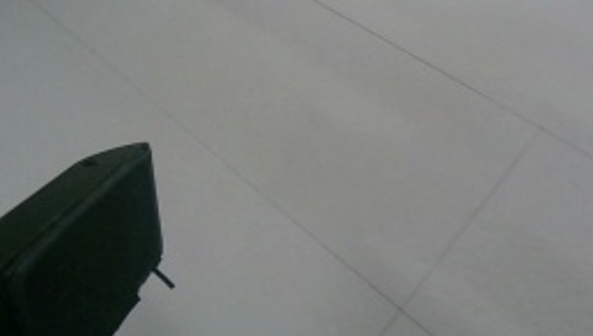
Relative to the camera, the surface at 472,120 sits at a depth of 21 centimeters.
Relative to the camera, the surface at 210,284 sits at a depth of 21 centimeters.
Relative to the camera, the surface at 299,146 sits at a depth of 22 centimeters.
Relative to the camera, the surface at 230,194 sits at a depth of 22 centimeters.
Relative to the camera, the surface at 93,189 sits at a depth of 8 centimeters.
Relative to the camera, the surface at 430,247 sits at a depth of 19 centimeters.
